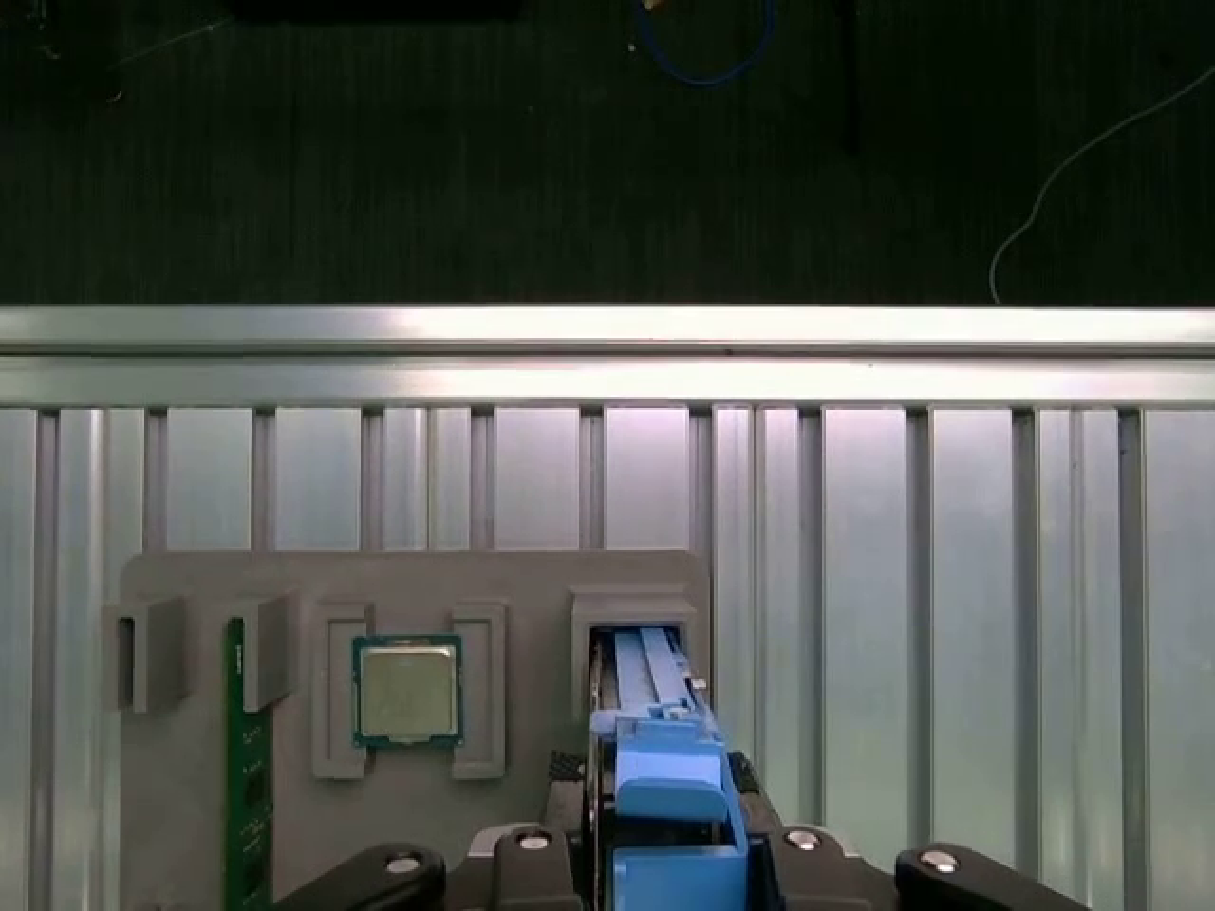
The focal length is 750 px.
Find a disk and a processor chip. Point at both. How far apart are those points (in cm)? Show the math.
Disk: pixel (657, 731), depth ≈ 12.9 cm
Processor chip: pixel (407, 689), depth ≈ 25.0 cm
Difference across the image ≈ 8.1 cm
Depth difference = 25.0 − 12.9 = 12.1 cm
Straight-line distance = √(difference across the image² + depth difference²) = √(8.1² + 12.1²) = 14.6 cm
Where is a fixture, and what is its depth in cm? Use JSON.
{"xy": [515, 589], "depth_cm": 26.2}
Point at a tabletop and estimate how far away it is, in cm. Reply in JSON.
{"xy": [912, 570], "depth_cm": 27.4}
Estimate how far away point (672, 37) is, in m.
1.078
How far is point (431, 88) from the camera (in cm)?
107.1
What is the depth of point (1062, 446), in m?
0.275
